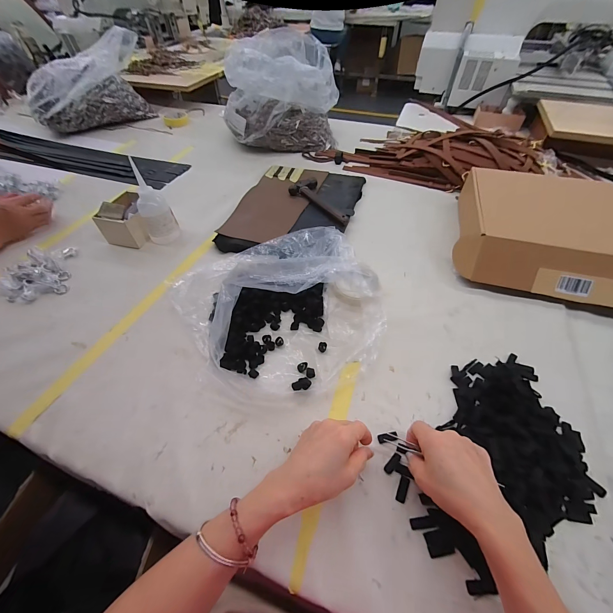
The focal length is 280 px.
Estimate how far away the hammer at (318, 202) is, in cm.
65.9
